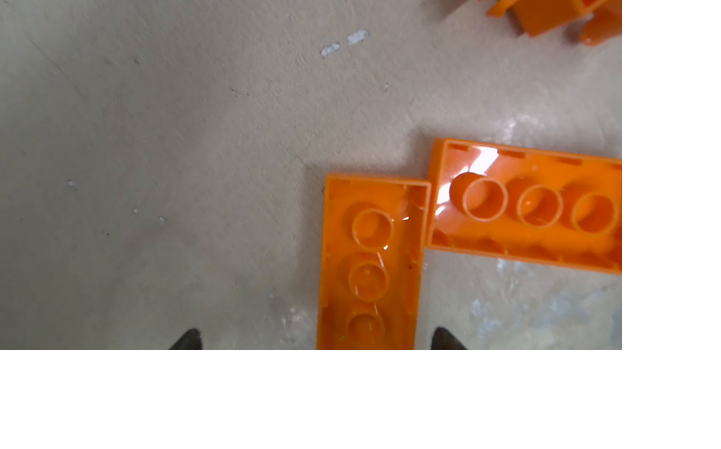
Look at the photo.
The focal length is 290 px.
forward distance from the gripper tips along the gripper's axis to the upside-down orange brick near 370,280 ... 1 centimetre
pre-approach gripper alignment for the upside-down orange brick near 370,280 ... right 2 centimetres / up 2 centimetres
